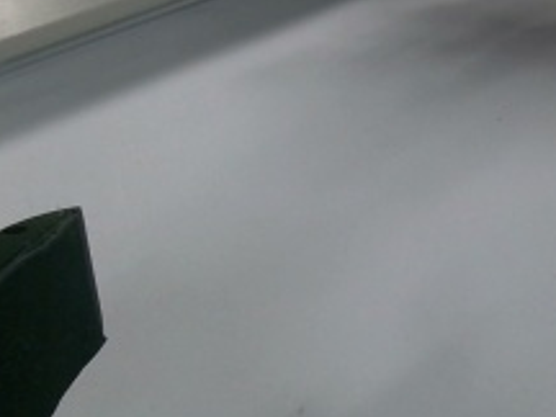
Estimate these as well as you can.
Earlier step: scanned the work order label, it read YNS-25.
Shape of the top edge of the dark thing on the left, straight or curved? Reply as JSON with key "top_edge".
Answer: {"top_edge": "curved"}
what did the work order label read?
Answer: It read YNS-25.
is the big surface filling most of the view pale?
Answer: Yes, it's a pale grey-white.
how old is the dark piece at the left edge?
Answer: Can't tell its age from the photo.
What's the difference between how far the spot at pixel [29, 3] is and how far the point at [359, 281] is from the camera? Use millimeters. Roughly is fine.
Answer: 93
